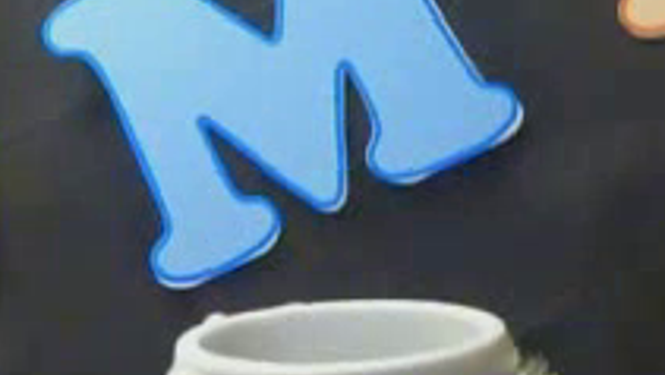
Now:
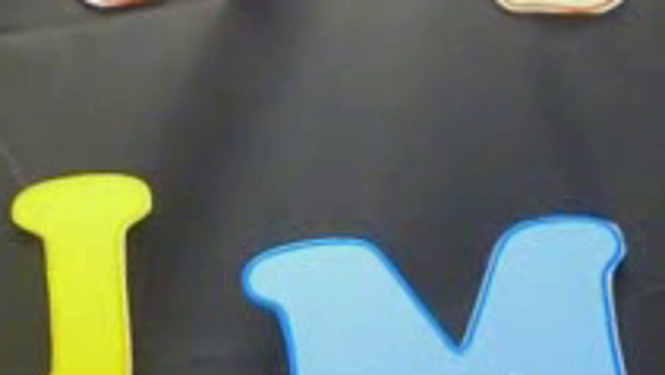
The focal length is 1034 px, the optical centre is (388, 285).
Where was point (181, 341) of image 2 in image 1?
[5, 118]
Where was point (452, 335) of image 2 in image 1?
[262, 29]
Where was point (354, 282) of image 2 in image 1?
[152, 7]
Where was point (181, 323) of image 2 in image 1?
[0, 101]
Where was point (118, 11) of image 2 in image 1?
out of view
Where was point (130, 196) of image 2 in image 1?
out of view
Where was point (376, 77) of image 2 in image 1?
out of view
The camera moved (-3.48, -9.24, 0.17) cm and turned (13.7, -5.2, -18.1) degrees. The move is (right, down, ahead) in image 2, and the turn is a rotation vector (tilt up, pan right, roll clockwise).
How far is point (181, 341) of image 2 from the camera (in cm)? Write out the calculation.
Same point in image 1: (5, 118)
Lens distortion: too large to triangulate
Depth: about 85.2 cm
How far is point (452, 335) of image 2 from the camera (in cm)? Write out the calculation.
Same point in image 1: (262, 29)
Lens distortion: too large to triangulate
Depth: about 87.1 cm
